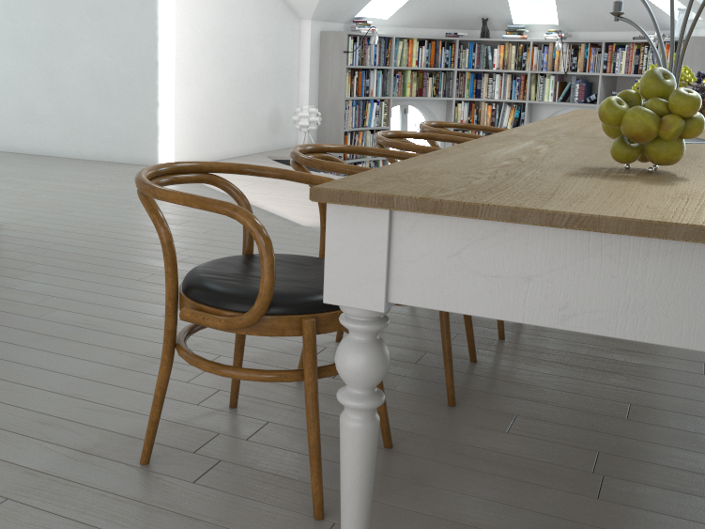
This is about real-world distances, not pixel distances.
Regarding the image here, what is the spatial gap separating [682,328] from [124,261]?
10.7ft

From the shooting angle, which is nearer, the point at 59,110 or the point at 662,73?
the point at 662,73

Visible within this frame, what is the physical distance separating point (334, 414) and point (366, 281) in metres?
1.12

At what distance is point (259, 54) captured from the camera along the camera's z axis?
876 cm

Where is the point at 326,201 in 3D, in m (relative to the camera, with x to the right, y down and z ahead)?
(-0.04, -0.10, 1.38)

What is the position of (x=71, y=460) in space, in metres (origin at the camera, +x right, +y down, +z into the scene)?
(-0.71, 0.49, 2.09)

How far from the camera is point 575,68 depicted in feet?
34.2

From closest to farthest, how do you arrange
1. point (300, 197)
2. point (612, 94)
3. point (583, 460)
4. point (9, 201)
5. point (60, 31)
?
point (583, 460) → point (9, 201) → point (300, 197) → point (60, 31) → point (612, 94)

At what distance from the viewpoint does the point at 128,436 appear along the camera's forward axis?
2233mm

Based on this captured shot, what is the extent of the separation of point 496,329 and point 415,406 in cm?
87

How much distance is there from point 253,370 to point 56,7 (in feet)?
22.7

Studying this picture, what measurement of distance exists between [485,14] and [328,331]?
961 centimetres

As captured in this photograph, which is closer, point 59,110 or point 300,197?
point 300,197

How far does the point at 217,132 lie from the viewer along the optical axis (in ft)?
26.8

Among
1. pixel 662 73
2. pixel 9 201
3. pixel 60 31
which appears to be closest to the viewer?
pixel 662 73

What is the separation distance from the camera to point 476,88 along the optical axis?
11.0 meters

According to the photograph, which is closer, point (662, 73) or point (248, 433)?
point (662, 73)

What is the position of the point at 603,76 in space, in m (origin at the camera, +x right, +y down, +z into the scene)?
(3.04, -2.29, 10.20)

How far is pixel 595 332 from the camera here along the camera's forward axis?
50.9 inches

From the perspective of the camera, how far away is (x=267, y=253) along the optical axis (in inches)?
69.2

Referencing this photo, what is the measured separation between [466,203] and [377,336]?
1.05 ft

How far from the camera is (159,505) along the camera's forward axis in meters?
1.91

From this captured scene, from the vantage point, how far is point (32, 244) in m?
4.34
